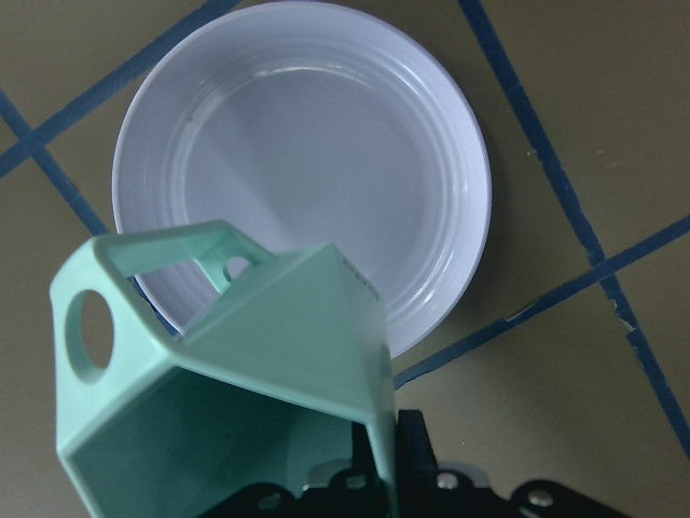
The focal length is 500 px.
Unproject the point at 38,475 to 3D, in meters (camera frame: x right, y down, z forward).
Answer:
(-0.219, 0.152, 0.352)

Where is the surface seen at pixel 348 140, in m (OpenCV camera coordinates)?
(0.000, -0.067, 0.277)

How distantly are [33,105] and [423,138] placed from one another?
0.216 metres

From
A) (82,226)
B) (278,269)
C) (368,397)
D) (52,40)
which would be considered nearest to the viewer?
(368,397)

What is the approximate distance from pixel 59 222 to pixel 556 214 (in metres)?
0.293

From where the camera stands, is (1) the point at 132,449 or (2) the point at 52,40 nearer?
(1) the point at 132,449

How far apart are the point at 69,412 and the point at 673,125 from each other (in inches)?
12.40

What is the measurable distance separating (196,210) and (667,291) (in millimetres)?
287

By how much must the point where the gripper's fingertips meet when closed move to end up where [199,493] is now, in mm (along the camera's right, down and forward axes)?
(-61, 19, 5)

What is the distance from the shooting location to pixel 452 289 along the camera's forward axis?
11.09 inches

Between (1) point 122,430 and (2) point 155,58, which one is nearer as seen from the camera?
(1) point 122,430

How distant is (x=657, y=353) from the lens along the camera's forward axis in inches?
12.54

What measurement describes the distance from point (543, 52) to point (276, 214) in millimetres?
170

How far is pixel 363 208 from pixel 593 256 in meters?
0.141

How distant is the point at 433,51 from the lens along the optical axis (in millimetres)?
266

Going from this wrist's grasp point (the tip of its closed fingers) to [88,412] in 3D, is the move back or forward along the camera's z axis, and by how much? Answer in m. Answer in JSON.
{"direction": "back", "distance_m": 0.026}

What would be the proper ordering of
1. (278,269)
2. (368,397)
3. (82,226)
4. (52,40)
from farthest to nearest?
1. (82,226)
2. (52,40)
3. (278,269)
4. (368,397)

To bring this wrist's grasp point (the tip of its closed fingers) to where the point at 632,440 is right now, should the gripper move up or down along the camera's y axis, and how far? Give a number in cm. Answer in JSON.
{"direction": "down", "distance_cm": 6.5}

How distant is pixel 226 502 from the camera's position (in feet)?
0.349

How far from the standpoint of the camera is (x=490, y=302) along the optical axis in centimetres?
30.9

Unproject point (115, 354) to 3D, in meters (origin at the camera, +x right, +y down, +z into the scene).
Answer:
(-0.061, 0.024, 0.131)

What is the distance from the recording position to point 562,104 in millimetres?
273

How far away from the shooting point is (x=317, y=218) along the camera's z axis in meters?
0.290

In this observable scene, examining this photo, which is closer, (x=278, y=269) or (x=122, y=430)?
(x=122, y=430)

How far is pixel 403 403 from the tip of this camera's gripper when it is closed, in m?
0.177

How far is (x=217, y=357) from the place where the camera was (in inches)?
4.66

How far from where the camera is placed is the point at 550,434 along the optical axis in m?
0.338
